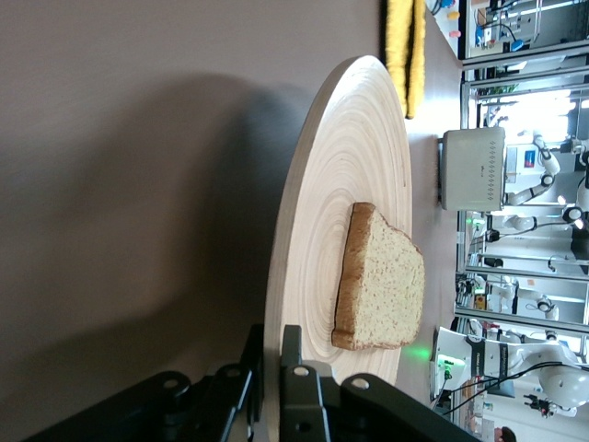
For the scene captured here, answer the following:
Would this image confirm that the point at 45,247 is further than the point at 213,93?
No

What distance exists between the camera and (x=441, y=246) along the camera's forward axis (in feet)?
3.866

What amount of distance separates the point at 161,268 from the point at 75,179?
0.196 feet

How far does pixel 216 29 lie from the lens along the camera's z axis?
213mm

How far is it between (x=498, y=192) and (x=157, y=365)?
1067mm

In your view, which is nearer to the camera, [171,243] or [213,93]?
[171,243]

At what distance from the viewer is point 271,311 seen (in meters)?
0.139

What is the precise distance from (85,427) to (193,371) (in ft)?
0.384

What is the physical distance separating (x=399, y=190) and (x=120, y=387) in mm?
272

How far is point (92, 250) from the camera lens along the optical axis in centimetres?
15.0

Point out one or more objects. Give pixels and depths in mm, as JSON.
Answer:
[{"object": "toast", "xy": [382, 281], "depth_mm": 293}, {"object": "plate", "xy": [323, 184], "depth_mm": 238}]

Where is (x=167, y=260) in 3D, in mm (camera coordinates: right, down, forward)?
(-67, 18, 186)

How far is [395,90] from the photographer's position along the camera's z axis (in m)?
0.282

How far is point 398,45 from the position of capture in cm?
51.9

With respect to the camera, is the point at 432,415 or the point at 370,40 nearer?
the point at 432,415

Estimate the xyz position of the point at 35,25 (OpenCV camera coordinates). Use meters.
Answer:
(-0.095, -0.073, 0.129)

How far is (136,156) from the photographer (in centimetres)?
16.8

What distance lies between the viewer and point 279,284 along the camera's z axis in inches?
5.51
